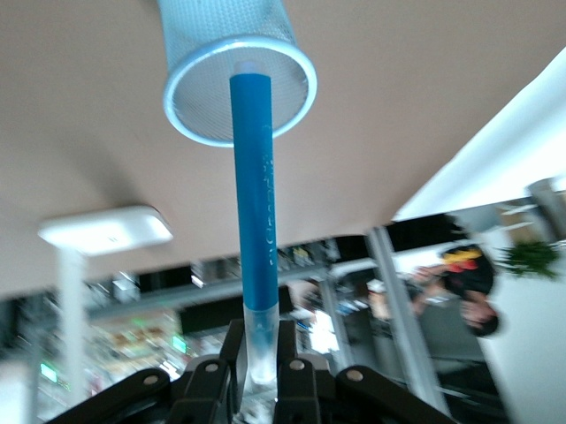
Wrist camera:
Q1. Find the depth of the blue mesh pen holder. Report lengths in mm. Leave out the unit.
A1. 162

